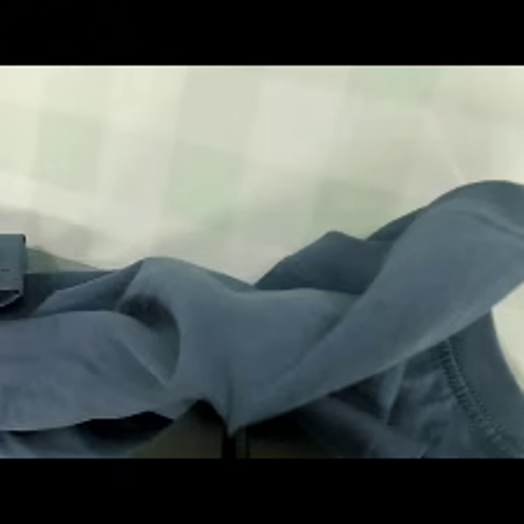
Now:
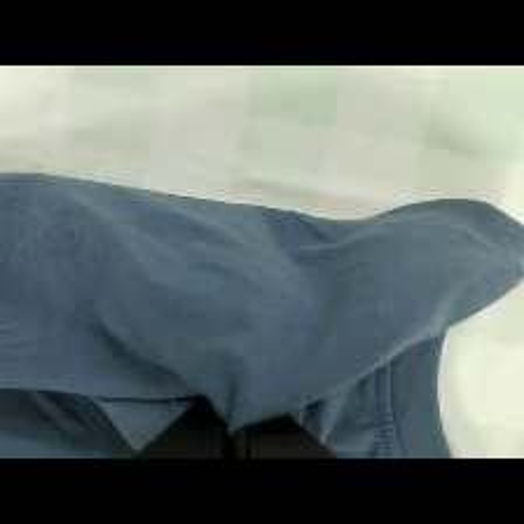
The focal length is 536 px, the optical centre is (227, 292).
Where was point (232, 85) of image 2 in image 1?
out of view
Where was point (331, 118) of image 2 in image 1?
out of view
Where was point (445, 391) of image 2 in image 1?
out of view
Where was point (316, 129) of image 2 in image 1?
out of view
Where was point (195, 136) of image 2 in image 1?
out of view
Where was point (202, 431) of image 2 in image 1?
on the gripper
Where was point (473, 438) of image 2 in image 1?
out of view
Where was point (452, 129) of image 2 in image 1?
out of view
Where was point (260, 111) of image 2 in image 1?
out of view
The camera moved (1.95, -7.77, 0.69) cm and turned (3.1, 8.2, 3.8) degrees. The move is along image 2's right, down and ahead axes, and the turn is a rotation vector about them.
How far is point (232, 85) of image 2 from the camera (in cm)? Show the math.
Same point in image 1: out of view, so can't triangulate
Depth ≈ 23.1 cm
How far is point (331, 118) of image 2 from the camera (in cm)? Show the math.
Same point in image 1: out of view, so can't triangulate
Depth ≈ 22.8 cm
